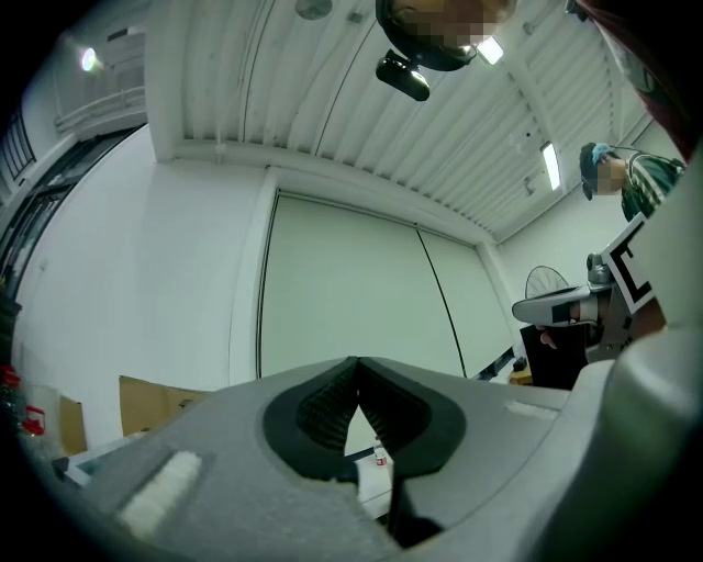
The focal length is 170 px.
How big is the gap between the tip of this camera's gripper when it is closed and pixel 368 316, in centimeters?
109.7

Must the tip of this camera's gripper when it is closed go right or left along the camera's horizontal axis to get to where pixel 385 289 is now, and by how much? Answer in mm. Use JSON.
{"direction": "right", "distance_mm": 269}

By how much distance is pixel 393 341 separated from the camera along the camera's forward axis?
1165 mm

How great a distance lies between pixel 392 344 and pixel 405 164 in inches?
71.65

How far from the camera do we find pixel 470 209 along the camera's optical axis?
221.3 cm

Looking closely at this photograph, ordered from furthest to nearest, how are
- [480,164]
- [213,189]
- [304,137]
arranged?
[480,164] → [304,137] → [213,189]

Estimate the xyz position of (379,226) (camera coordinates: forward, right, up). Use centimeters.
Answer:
(170.2, 29.7, 55.0)

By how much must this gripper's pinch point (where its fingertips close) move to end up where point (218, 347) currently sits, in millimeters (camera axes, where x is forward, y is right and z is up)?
(471, -595, -252)

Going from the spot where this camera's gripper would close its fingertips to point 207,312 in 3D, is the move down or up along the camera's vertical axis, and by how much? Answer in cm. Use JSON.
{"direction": "down", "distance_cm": 10.7}

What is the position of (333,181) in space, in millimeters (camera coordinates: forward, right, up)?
(1440, -173, 921)

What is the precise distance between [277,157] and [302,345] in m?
1.514

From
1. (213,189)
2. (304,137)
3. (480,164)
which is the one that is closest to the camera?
(213,189)

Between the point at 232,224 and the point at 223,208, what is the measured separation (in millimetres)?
173

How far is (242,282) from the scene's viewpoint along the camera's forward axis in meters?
0.740

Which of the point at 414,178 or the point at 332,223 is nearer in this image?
the point at 332,223

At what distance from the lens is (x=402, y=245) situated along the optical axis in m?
1.721

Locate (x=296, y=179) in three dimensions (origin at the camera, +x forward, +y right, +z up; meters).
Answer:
(1.321, -0.500, 0.892)

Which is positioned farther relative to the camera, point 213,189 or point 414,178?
point 414,178

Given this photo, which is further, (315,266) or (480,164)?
(480,164)

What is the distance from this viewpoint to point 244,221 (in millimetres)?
913

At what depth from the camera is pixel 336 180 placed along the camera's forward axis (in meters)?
1.452

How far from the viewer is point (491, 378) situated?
5.016ft

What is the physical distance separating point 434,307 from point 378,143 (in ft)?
5.609

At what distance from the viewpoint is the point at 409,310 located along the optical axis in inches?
53.51

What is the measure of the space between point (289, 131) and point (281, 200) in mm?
652

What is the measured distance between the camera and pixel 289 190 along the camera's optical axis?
1393mm

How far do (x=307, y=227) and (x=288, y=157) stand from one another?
2.254ft
